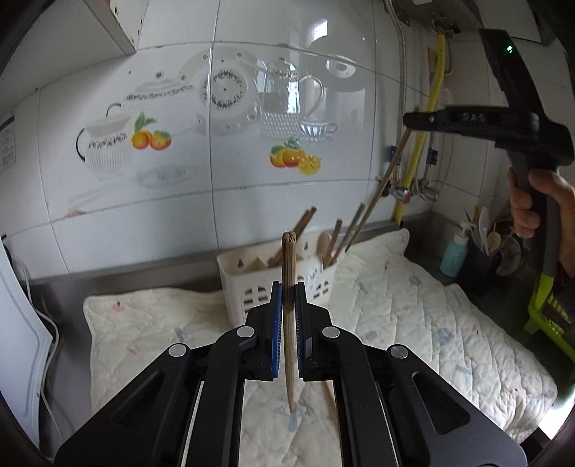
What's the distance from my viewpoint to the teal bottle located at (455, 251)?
0.481m
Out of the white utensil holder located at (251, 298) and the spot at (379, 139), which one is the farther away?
the spot at (379, 139)
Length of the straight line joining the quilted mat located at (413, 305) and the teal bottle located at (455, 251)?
0.225m
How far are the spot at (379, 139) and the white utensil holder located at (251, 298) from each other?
0.413m
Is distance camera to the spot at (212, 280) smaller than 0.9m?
yes
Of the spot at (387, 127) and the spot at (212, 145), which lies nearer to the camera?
the spot at (212, 145)
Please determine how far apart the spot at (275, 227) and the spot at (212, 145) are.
0.190m
